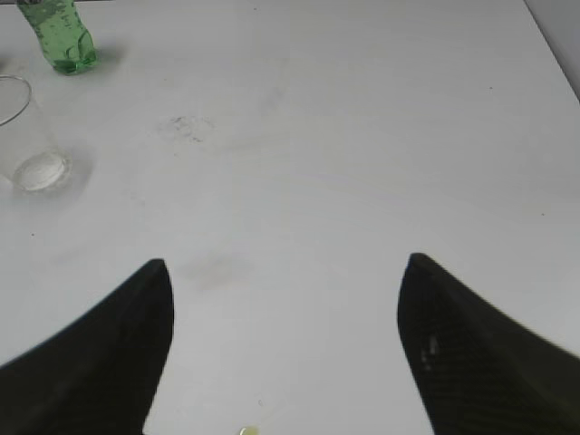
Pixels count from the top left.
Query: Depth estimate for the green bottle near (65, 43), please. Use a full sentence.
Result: From the lens, the green bottle near (65, 43) is about 0.528 m away.
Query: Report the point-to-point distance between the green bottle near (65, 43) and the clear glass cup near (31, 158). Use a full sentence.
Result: The clear glass cup near (31, 158) lies at a distance from the green bottle near (65, 43) of about 0.188 m.
